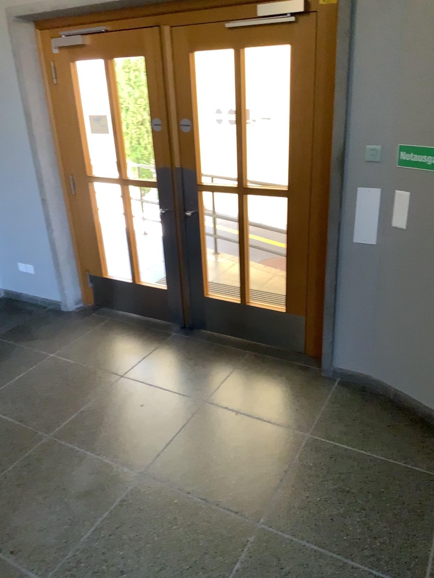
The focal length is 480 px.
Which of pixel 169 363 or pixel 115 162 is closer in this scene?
pixel 169 363

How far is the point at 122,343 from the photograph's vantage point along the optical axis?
3.87m

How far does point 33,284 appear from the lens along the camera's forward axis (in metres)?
4.63

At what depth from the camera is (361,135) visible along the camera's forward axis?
8.72ft

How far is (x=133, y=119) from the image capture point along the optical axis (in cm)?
357

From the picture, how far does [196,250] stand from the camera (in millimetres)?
3766

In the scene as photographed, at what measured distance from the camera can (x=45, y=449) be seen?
278 centimetres

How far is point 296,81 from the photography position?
9.47ft

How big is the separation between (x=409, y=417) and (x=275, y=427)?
2.60ft

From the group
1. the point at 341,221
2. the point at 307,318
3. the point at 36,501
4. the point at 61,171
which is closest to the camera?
the point at 36,501

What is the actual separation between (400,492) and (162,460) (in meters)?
1.23

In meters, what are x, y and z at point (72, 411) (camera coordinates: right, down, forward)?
(-0.92, 0.82, 3.09)

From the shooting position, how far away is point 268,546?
2.14m

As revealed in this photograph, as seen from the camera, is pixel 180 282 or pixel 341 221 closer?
pixel 341 221

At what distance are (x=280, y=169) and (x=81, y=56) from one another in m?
1.75

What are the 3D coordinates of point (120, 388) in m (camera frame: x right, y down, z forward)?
(-0.66, 0.72, 3.30)

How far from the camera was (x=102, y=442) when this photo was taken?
2.81m

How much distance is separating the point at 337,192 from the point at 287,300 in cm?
90

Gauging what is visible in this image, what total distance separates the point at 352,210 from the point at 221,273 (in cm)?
209

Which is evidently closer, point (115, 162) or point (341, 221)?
point (341, 221)

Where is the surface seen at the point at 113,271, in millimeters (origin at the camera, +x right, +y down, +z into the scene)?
(-923, -105, 4316)

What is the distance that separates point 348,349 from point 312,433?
2.24 ft

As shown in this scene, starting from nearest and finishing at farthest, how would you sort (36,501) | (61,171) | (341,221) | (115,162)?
(36,501) < (341,221) < (115,162) < (61,171)
